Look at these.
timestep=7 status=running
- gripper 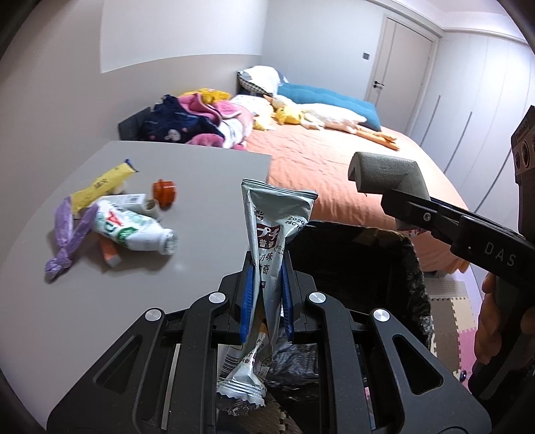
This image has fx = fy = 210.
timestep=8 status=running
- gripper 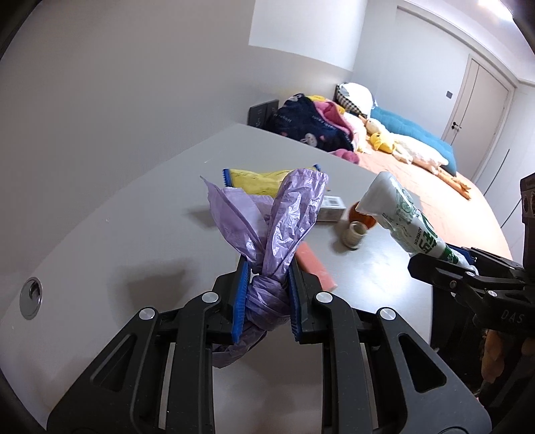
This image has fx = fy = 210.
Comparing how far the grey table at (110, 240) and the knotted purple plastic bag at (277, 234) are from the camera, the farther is the grey table.
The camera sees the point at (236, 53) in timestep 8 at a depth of 0.34m.
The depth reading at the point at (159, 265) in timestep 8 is 0.20m.
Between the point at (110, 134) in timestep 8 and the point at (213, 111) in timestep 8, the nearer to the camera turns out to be the point at (110, 134) in timestep 8.
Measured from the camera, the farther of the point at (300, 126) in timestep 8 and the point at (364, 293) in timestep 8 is the point at (300, 126) in timestep 8.
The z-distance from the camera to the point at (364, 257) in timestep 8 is 0.25m.
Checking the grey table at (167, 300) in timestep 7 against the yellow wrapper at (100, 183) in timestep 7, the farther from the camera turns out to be the yellow wrapper.
